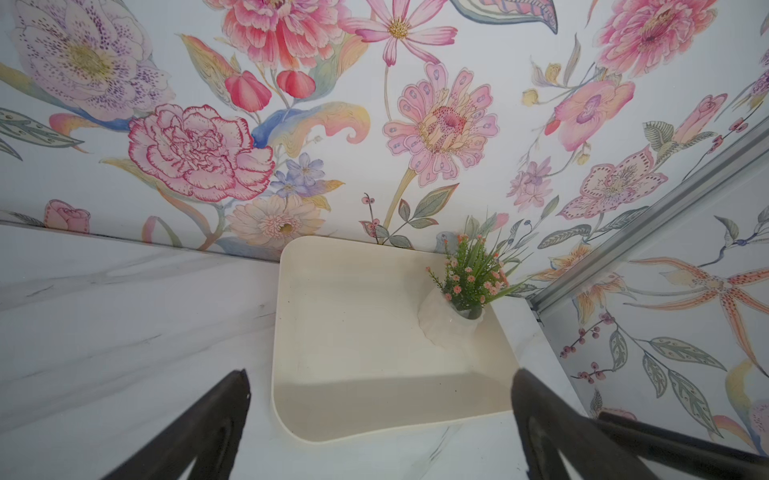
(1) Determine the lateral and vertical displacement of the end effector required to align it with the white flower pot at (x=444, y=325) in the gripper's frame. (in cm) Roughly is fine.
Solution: right by 10, then down by 23
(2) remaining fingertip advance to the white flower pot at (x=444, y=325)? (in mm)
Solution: 262
